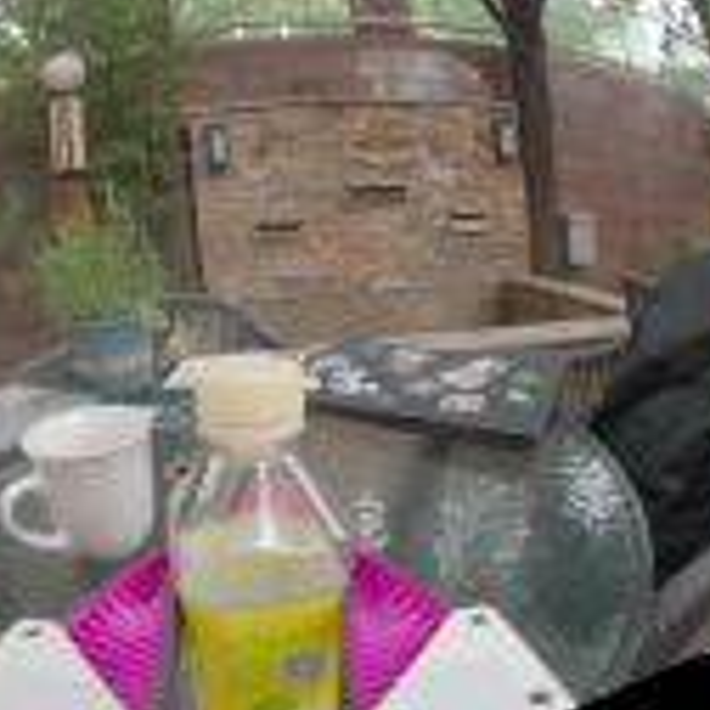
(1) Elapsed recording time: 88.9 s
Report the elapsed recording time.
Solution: 88.9 s
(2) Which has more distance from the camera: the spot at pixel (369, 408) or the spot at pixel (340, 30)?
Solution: The spot at pixel (340, 30), I'd say.
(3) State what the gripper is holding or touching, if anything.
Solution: The bottle with the yellow label and cream cap appears to be between the gripper's magenta fingers.
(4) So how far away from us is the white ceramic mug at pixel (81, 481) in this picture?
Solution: Somewhere near 0.26 m.
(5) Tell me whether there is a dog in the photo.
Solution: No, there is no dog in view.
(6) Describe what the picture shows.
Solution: An outdoor patio with a glass table holding a bottle with a yellow label, a white mug, a potted plant and a dark sticker-covered flat object, in front of a stone wall panel and trees.
